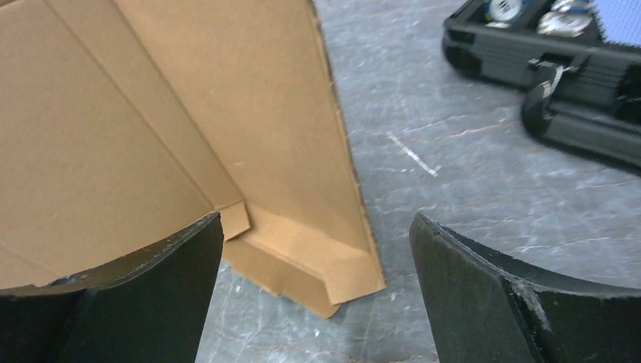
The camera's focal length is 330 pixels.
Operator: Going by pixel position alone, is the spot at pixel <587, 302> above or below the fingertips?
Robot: Below.
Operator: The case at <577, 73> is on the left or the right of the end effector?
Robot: right
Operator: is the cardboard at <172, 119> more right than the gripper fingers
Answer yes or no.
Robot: No.
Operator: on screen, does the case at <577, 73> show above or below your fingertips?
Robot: Above.
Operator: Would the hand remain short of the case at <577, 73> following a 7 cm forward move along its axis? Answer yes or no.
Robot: Yes.
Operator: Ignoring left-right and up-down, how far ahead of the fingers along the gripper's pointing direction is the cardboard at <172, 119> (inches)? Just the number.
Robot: 3.7
